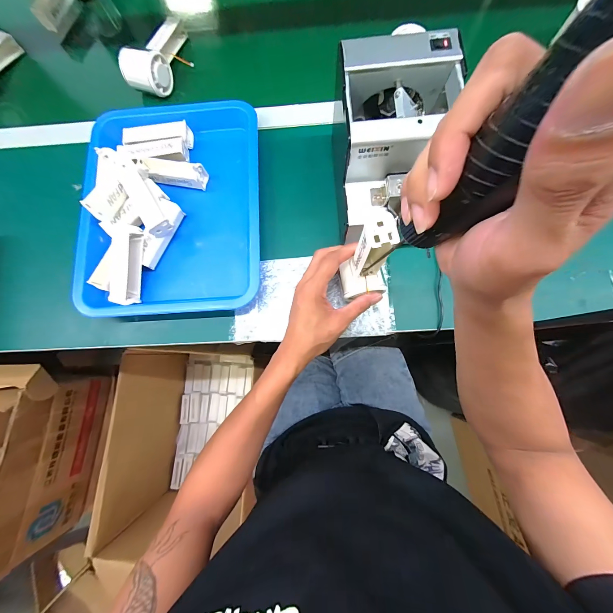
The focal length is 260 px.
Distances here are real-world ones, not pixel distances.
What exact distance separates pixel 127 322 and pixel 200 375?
2.308 ft

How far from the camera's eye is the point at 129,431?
0.728m

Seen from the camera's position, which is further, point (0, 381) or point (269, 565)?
point (0, 381)

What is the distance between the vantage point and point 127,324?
37.6 cm

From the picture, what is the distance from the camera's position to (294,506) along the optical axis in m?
0.293

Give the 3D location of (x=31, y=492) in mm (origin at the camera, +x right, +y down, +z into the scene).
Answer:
(-599, 405, 566)

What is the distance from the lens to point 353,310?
321mm

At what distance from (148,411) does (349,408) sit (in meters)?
0.669

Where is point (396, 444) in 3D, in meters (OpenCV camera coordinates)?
(0.152, 0.232, 0.438)

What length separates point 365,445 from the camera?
0.411m

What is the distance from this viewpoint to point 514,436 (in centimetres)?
24.8

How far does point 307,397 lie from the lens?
1.595 ft

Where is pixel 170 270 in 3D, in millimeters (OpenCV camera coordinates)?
(-207, -54, 397)

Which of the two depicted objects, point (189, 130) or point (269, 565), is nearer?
point (269, 565)

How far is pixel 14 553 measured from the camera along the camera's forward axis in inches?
21.94

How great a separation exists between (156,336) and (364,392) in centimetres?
36.3

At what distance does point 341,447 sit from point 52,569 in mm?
1458

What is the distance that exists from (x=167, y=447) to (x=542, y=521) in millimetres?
1003

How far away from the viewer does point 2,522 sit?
20.36 inches

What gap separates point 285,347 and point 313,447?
7.88 inches

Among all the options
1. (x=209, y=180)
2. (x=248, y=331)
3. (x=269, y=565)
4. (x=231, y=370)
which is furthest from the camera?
(x=231, y=370)

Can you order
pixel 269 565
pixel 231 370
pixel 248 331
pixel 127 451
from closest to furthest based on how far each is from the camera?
pixel 269 565 < pixel 248 331 < pixel 127 451 < pixel 231 370

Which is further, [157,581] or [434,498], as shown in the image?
[434,498]
